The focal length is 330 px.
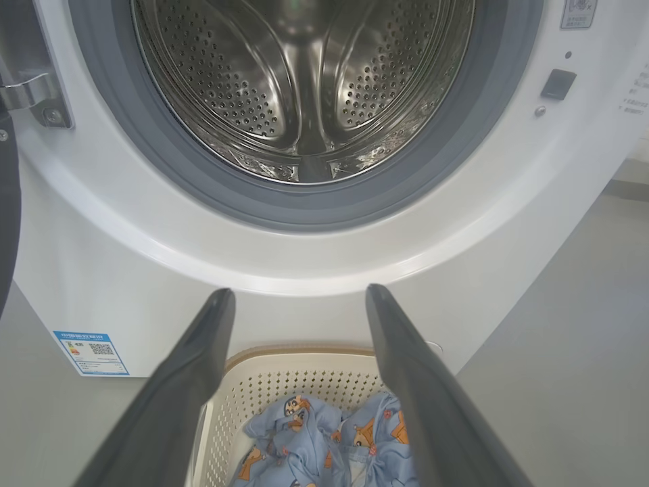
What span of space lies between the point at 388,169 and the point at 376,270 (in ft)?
0.380

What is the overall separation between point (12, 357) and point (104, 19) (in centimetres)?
52.9

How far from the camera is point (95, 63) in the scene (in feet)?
0.673

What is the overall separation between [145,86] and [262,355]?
31.4 centimetres

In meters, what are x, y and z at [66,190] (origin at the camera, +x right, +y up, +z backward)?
(-0.214, 0.044, -0.266)

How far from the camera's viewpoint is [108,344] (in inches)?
16.03

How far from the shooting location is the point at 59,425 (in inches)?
16.61

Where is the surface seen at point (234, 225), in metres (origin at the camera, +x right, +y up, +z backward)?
(-0.088, 0.017, -0.327)

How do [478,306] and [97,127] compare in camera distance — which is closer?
[97,127]

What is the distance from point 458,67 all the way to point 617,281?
874 millimetres

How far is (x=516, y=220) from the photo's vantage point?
1.121 feet

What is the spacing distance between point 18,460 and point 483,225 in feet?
1.987

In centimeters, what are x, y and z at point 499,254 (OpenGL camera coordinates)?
(18.8, -1.2, -37.4)

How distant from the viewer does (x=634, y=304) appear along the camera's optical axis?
796 millimetres

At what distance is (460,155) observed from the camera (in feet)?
0.988

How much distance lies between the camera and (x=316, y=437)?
367mm

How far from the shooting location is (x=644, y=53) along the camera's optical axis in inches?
9.64

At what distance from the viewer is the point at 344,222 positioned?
0.341 meters

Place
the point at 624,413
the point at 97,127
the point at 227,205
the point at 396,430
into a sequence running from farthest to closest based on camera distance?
1. the point at 624,413
2. the point at 396,430
3. the point at 227,205
4. the point at 97,127

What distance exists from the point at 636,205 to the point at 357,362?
132.0 centimetres

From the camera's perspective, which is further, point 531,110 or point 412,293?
point 412,293

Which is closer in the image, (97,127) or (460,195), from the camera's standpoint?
(97,127)

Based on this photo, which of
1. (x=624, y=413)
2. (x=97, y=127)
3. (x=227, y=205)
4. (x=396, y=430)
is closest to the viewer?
(x=97, y=127)
